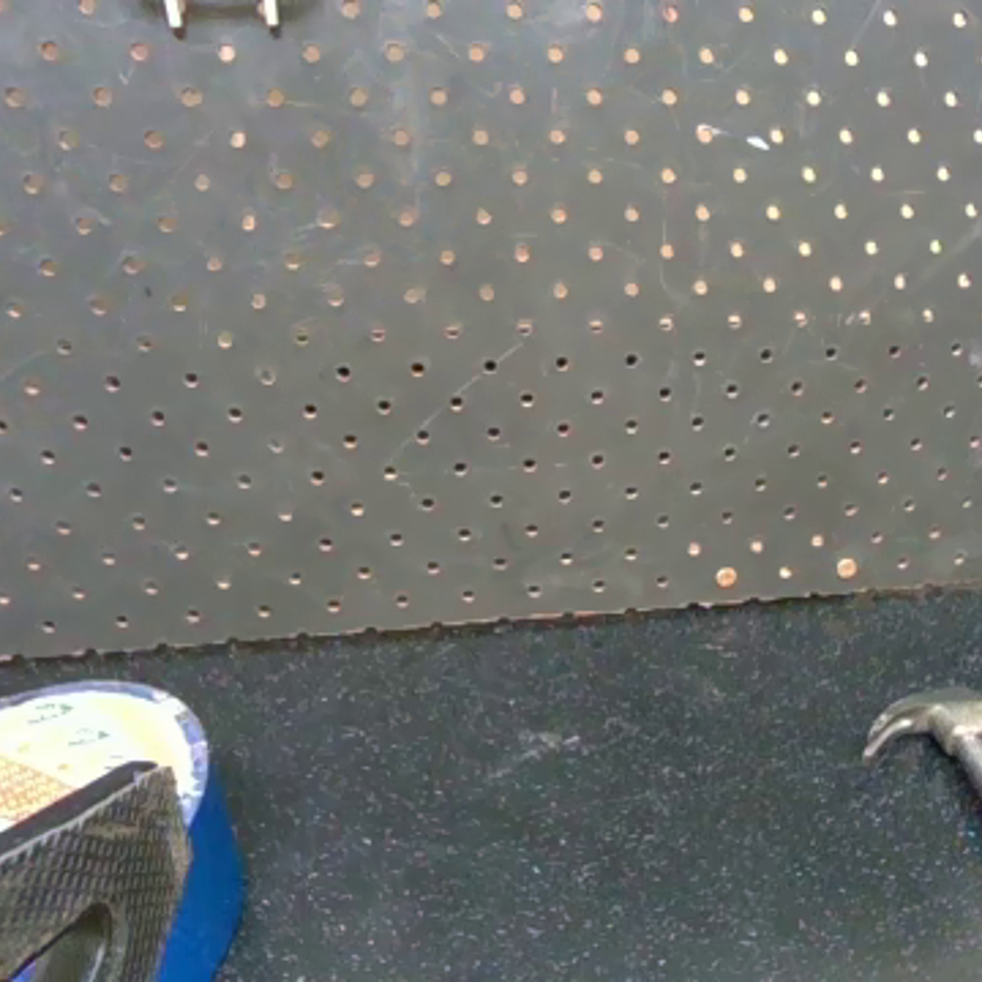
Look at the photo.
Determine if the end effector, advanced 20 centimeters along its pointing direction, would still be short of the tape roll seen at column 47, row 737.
no
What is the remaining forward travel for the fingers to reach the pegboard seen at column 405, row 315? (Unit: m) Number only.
0.226
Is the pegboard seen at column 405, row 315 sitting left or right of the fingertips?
left
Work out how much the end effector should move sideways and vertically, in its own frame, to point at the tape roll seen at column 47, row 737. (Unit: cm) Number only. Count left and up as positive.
(15.4, -10.0)
